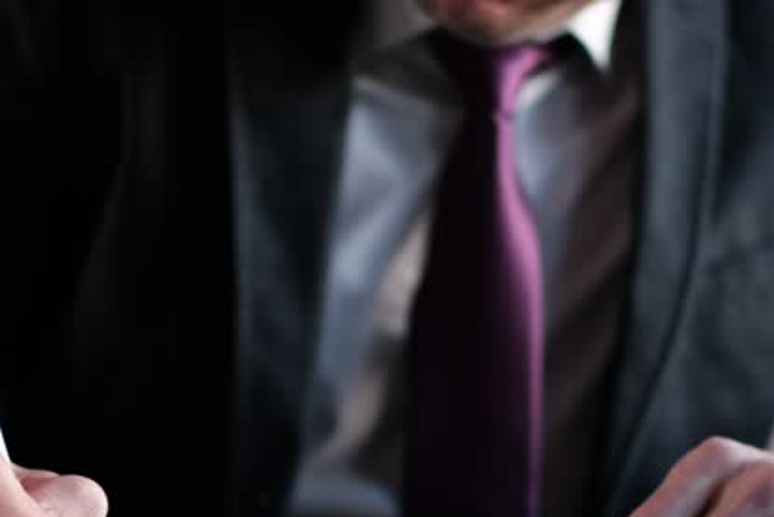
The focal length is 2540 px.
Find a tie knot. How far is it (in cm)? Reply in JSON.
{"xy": [487, 69], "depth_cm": 122.8}
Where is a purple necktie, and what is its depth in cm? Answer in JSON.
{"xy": [474, 351], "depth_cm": 120.0}
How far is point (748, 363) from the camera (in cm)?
131.2
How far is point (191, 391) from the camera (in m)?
1.202
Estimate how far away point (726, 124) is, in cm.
129.7
